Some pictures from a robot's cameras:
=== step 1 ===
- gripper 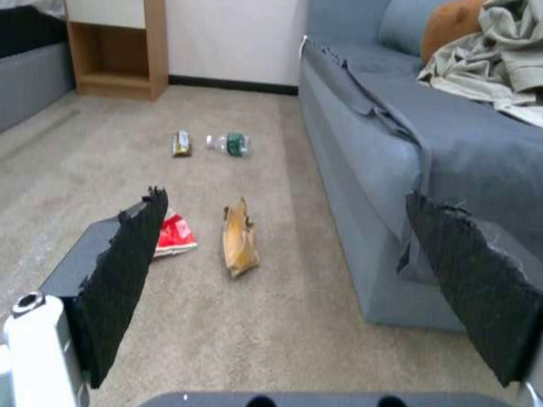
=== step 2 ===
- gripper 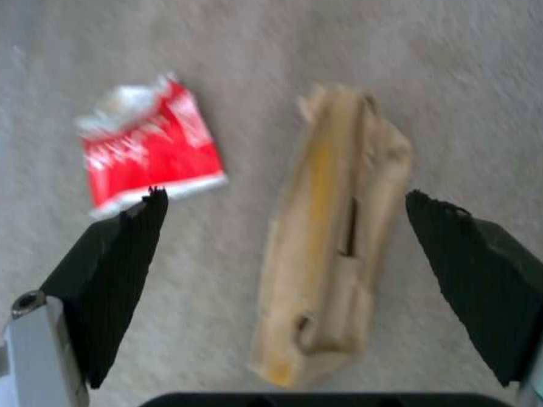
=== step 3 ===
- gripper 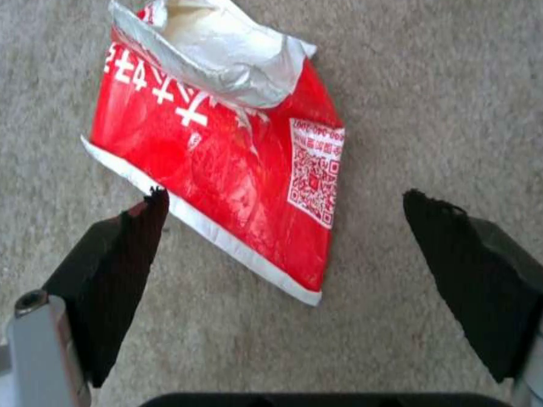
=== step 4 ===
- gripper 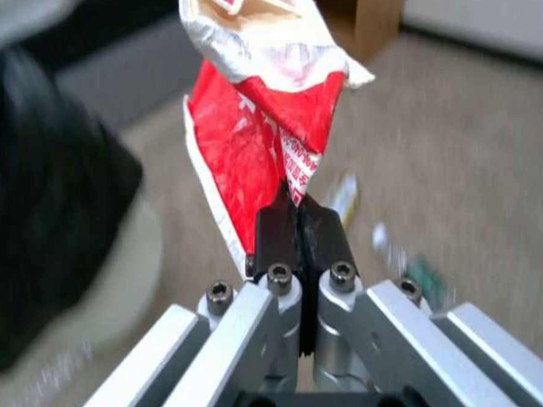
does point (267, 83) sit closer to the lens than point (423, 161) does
Yes.
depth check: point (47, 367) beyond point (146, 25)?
No.
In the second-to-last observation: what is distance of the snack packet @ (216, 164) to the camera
164 mm.
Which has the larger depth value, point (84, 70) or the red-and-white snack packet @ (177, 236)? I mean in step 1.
Point (84, 70).
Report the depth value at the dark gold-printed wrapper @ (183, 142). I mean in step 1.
1156 mm.
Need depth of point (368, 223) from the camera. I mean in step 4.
718 mm.
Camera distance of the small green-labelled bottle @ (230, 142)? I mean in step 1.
1143 mm.
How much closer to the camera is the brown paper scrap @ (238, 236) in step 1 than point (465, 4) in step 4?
297 mm.
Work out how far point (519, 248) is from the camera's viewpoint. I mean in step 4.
651 mm.
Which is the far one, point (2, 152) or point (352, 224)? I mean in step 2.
Point (2, 152).
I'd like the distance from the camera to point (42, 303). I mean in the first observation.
60 mm.
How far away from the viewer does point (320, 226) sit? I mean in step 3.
147 mm.
